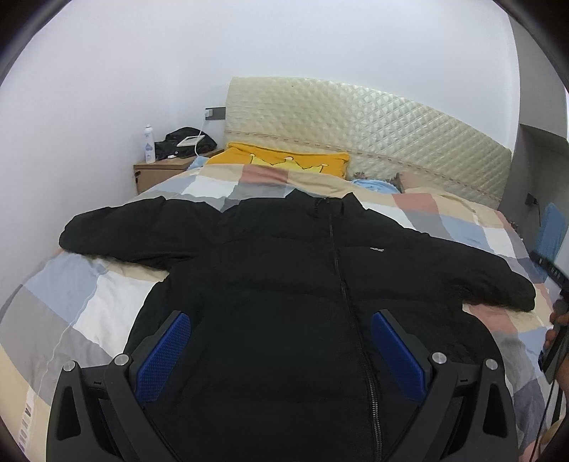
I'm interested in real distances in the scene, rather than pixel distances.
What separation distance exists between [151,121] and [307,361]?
4.816 ft

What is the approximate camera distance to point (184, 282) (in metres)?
0.306

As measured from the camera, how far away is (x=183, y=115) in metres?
1.199

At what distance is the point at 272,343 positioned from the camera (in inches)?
9.07

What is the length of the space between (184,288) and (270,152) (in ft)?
2.815

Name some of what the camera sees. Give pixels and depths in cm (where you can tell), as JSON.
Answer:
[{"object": "wooden nightstand", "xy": [160, 171], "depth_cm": 98.4}, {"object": "yellow crown pillow", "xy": [284, 163], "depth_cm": 85.2}, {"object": "checked bedspread", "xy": [71, 302]}, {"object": "quilted headboard", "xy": [373, 124], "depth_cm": 89.5}, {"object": "bottle", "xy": [149, 143], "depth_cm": 92.9}, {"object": "black puffer jacket", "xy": [302, 291], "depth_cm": 31.6}]

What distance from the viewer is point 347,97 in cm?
86.1

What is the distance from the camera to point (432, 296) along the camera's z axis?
1.046 feet

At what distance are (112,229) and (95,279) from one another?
0.403 ft

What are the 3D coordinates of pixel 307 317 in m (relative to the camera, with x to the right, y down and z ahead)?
(0.034, 0.089, 0.271)

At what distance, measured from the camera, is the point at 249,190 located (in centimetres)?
72.7

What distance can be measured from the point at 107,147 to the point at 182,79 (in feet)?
2.319

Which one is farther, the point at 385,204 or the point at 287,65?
the point at 287,65

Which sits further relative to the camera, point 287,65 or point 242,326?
point 287,65

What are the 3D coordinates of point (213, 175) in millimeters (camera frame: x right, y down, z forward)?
(-269, -285, 804)

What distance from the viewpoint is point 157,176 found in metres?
1.001

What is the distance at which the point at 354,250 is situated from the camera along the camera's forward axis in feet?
1.403

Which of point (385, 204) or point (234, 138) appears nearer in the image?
point (385, 204)
